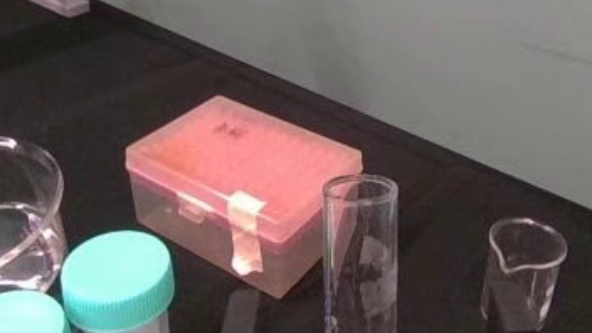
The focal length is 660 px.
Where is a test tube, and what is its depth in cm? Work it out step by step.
Pixel: (362, 311)
Endpoints: (325, 311), (396, 311)
Apparent span = 396 - 325 = 71 px
True span: about 1.8 cm
Distance from the camera = focal length * true span / apparent span = 660 * 1.8 / 71 = 16.7 cm
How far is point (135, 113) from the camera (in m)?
0.521
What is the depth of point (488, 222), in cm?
42.6
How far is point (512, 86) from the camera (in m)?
0.771
